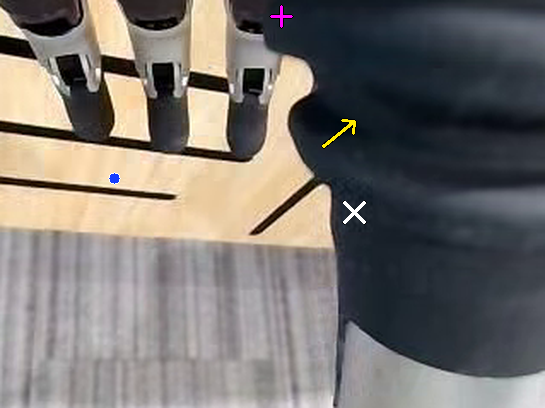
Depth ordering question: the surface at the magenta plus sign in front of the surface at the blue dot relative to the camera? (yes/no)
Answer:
yes
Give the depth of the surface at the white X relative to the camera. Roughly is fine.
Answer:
About 0.07 m from the camera.
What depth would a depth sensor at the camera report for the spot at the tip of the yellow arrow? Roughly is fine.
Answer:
It's 0.07 m away.
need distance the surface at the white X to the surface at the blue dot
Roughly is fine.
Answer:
Roughly 0.44 m in a straight line.
